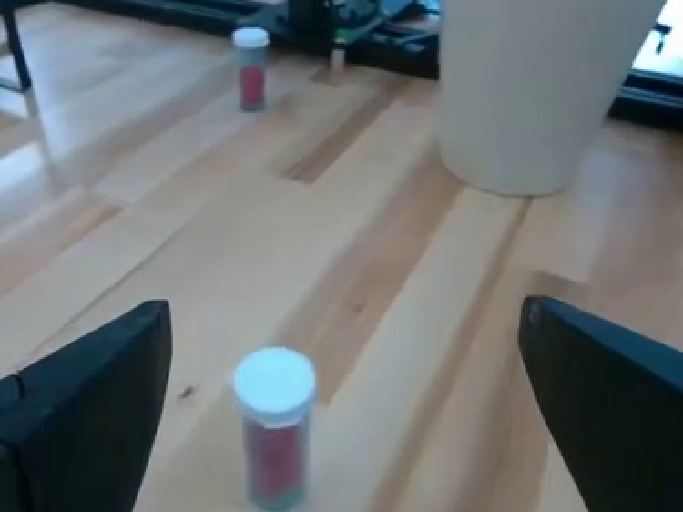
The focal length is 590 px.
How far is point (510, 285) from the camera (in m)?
0.322
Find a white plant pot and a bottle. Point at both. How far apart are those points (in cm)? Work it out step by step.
White plant pot: pixel (550, 53), depth ≈ 32.5 cm
Bottle: pixel (275, 425), depth ≈ 18.2 cm
Difference in the image plane ≈ 21.6 cm
Depth difference = 32.5 − 18.2 = 14.3 cm
Straight-line distance = √(difference in the image plane² + depth difference²) = √(21.6² + 14.3²) = 25.9 cm
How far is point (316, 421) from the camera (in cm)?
24.9
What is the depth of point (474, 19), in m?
0.339
